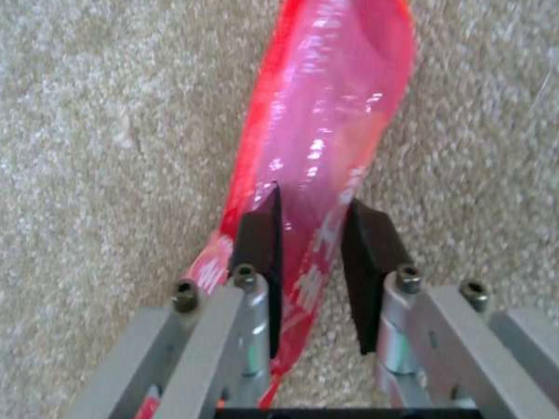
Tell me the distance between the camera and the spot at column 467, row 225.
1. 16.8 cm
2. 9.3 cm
1
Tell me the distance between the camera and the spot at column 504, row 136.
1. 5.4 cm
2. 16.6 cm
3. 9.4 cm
2
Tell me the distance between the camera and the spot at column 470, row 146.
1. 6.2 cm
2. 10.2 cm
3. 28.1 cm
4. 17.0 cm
4
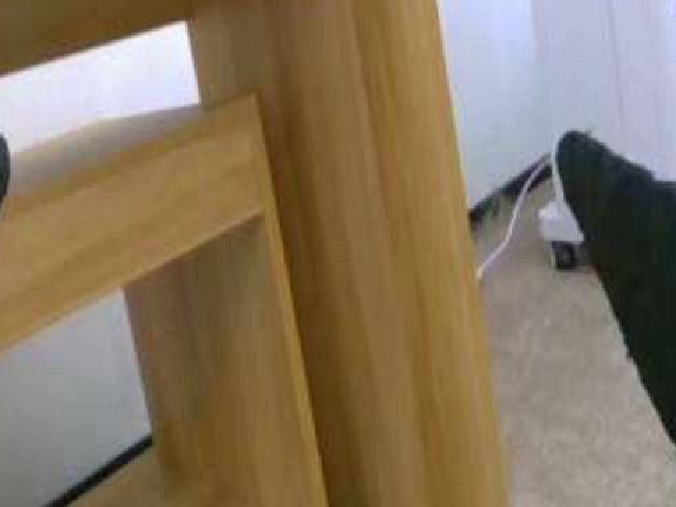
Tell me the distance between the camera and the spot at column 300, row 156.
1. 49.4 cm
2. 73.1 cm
2
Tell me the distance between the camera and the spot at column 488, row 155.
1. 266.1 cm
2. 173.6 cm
2
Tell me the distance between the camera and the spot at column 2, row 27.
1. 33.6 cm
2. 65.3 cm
2
